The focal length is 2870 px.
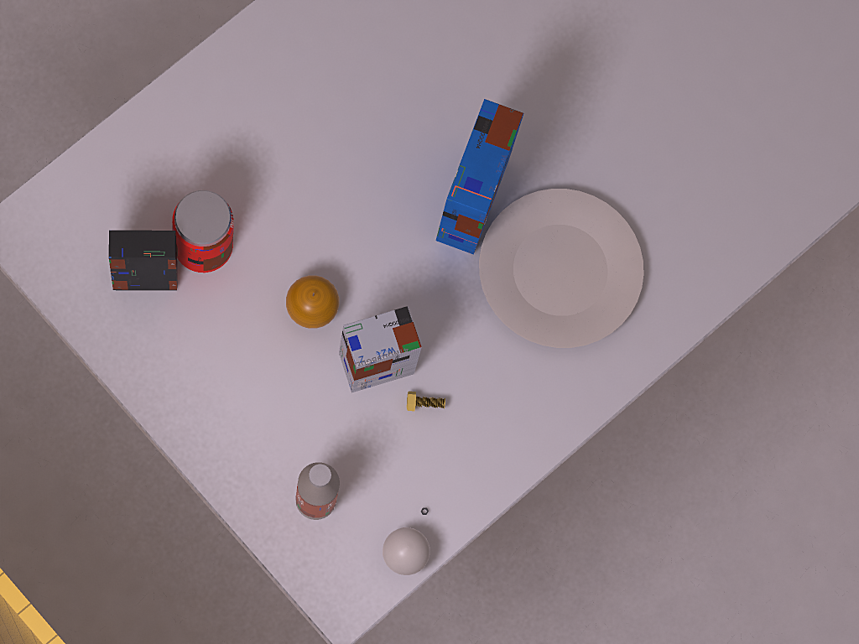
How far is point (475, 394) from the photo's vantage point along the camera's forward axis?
13.523 ft

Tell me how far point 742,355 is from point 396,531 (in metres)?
1.268

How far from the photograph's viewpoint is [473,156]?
3.991 meters

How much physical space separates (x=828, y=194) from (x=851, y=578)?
1019mm

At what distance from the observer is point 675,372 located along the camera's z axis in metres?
5.089

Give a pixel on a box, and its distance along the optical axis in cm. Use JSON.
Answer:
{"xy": [379, 349], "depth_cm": 396.2}

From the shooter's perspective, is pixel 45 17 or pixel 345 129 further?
pixel 45 17

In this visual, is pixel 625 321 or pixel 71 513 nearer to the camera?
pixel 625 321

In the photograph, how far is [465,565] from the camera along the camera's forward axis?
16.323 feet

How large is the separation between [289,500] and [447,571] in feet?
3.124

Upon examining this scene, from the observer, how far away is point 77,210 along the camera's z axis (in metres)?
4.148

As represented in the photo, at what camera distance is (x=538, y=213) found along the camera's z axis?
4.186 meters

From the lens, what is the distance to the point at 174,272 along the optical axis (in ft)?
13.241

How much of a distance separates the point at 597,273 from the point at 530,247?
0.105 m

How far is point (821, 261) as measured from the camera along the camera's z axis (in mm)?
5161

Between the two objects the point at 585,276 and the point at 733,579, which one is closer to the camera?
the point at 585,276

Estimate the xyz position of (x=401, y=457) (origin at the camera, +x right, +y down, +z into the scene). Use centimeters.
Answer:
(-4.0, 19.3, 409.1)

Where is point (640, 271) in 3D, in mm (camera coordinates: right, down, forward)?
(306, -74, 4169)
